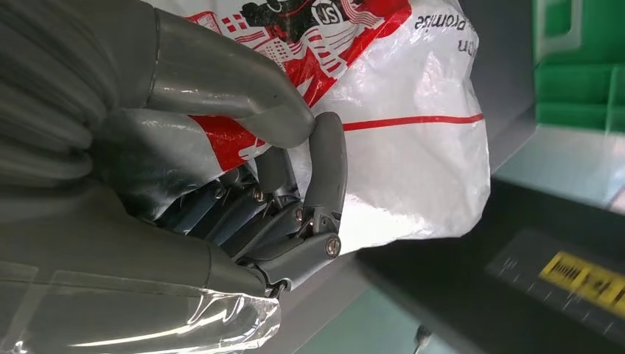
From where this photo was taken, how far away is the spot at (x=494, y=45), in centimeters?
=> 31.1 cm
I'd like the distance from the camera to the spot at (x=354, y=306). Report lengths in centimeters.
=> 30.2 cm
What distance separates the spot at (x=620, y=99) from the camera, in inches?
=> 13.4 in
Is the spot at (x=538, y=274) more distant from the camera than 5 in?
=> yes
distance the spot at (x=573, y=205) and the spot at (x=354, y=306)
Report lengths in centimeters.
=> 19.7 cm
